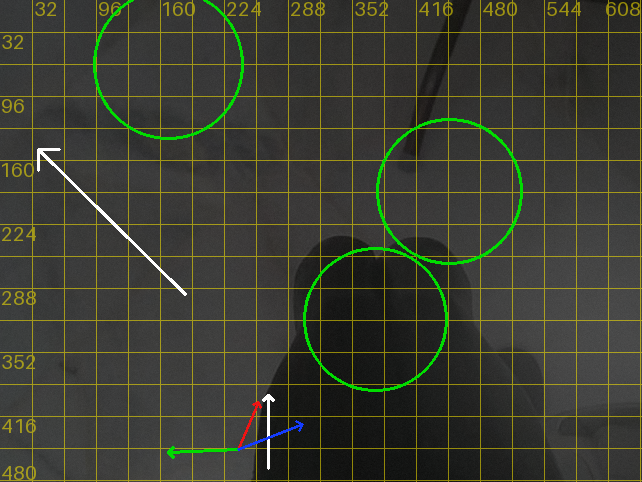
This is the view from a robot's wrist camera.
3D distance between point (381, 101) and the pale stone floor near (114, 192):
39.3 centimeters.
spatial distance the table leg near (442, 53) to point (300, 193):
24.7 centimeters.
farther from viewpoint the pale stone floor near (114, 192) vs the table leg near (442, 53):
The pale stone floor.
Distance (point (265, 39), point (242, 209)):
24.1 centimeters.
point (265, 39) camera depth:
74.8 centimeters.
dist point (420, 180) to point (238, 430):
39.3 centimeters.
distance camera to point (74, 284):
76.4 centimeters.
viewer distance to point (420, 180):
67.6 centimeters.
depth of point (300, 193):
70.8 centimeters.
